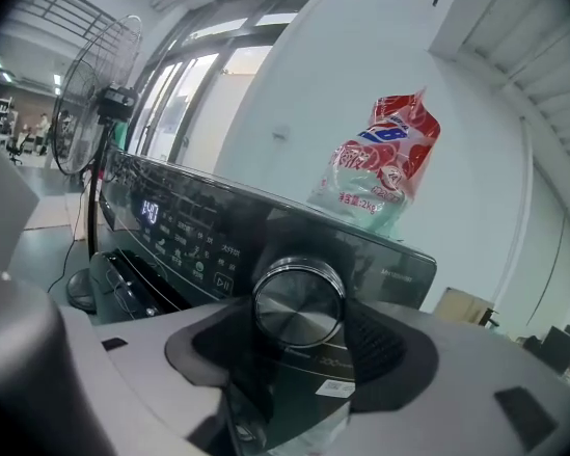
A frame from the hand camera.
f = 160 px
depth reading for the spot at (411, 232): 74.2 cm
spatial distance the spot at (240, 209) to the spot at (411, 232): 98.5 cm
the spot at (403, 301) / the spot at (375, 284) distance: 3.2 cm
the spot at (353, 306) vs the spot at (173, 111) nearer: the spot at (353, 306)
